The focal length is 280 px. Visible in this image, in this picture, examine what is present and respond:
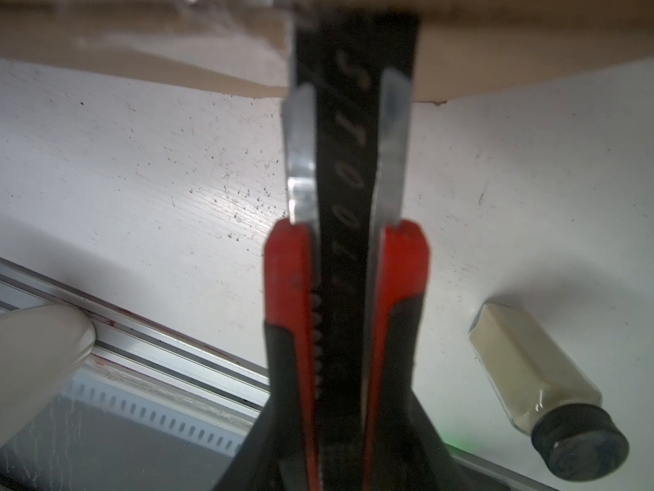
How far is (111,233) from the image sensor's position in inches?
9.45

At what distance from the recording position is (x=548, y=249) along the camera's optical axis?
8.23 inches

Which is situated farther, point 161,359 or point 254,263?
point 161,359

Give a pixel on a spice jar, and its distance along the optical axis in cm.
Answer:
(547, 391), 15.6 cm

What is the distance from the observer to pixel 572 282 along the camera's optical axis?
218 mm

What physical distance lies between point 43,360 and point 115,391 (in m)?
0.099

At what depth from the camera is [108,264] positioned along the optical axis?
0.252 meters

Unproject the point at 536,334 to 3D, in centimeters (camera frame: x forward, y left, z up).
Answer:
(19.7, -15.7, -6.2)

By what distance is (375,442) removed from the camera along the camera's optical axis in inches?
2.44

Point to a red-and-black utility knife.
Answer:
(346,255)

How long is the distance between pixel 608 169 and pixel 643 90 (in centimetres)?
4.8

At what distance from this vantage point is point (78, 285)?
0.865 ft

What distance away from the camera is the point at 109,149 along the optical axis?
0.701 ft

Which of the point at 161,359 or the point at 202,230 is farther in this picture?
the point at 161,359

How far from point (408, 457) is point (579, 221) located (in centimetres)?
23.1

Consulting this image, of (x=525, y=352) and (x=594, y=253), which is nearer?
(x=525, y=352)

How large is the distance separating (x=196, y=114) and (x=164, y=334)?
7.69 inches

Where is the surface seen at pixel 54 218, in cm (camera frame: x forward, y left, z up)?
(24.0, 22.3, 2.1)

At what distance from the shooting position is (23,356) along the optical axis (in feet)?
0.726
